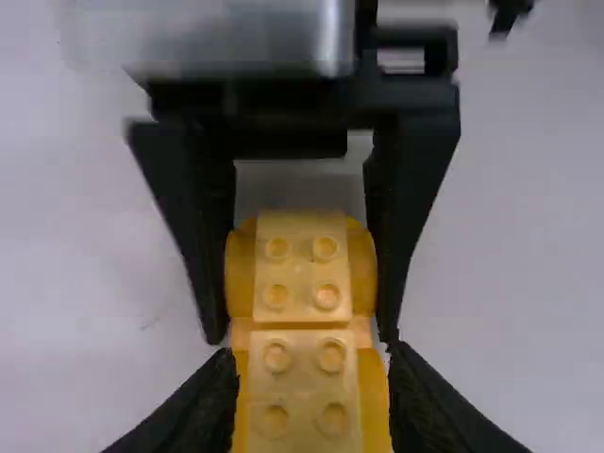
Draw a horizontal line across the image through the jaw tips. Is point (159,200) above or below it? above
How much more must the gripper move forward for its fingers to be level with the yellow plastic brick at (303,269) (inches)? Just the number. 1.4
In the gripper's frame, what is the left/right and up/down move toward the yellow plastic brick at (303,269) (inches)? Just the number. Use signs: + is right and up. [-0.1, 0.2]
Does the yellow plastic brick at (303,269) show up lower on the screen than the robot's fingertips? no
